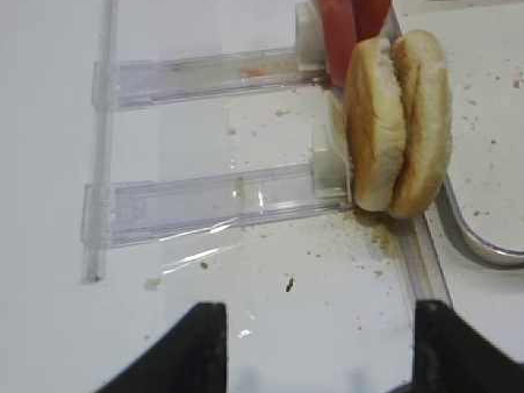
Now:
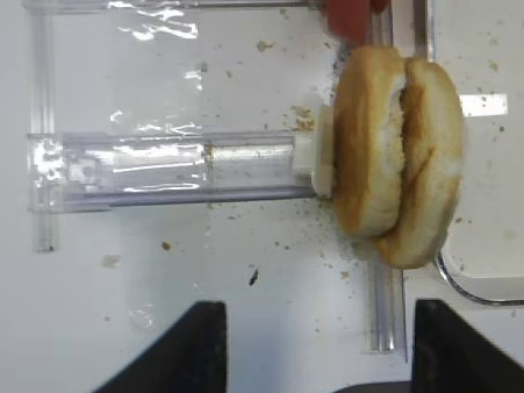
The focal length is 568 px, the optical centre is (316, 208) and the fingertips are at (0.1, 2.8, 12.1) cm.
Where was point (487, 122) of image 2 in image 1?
[479, 139]
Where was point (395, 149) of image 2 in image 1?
[391, 79]
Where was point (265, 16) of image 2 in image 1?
[280, 96]
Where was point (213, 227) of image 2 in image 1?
[247, 245]
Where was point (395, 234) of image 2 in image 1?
[405, 171]
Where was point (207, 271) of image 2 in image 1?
[243, 283]
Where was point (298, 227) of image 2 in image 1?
[326, 237]
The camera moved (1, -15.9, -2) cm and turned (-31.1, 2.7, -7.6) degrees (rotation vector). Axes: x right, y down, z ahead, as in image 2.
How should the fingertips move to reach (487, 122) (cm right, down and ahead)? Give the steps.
Same point in image 1: (479, 139)
Lens distortion: small
Corrected for the turn = (479, 139) rotated by (31.1, -2.7, 7.6) degrees = (519, -201)
Parallax in y = -201 - 122 = -323 px
Pixels from centre = -201 - 208 = -409 px
Depth = (focal length * move down - pixels from centre * move ahead) / parallax = (568 * (-15.9) - (-409) * (-2)) / (-323) = (-9031.2 - 818) / (-323) = -9849.2 / (-323) = 30.5 cm
Right of the camera = (x - centre x) * depth / focal length = (487 - 316) * 30.5 / 568 = 9.2 cm
Down from the camera = (y - centre y) * depth / focal length = (122 - 208) * 30.5 / 568 = -4.6 cm
Offset = (right, down, depth) - fingertips = (9.2, -4.6, 30.5) - (0.1, 2.8, 12.1) = (9.1, -7.4, 18.4) cm
Is that point where the fingertips would close? no
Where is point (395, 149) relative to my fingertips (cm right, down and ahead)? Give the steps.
Same point in image 1: (391, 79)
Lens distortion: small
Corrected for the turn = (391, 79) rotated by (31.1, -2.7, 7.6) degrees = (432, -319)
Parallax in y = -319 - 149 = -468 px
Pixels from centre = -319 - 208 = -527 px
Depth = (focal length * move down - pixels from centre * move ahead) / parallax = (568 * (-15.9) - (-527) * (-2)) / (-468) = (-9031.2 - 1054) / (-468) = -10085.2 / (-468) = 21.5 cm
Right of the camera = (x - centre x) * depth / focal length = (395 - 316) * 21.5 / 568 = 3.0 cm
Down from the camera = (y - centre y) * depth / focal length = (149 - 208) * 21.5 / 568 = -2.2 cm
Offset = (right, down, depth) - fingertips = (3.0, -2.2, 21.5) - (0.1, 2.8, 12.1) = (2.9, -5.0, 9.4) cm
Is that point where the fingertips would close? no
